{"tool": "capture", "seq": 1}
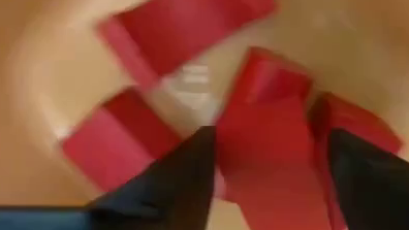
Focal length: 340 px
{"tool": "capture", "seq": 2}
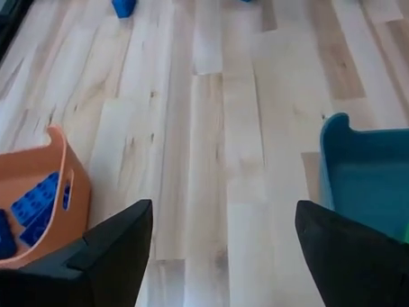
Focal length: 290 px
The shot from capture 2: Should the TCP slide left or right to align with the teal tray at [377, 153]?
Right
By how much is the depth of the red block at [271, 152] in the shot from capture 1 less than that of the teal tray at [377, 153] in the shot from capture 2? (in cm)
19.4 cm
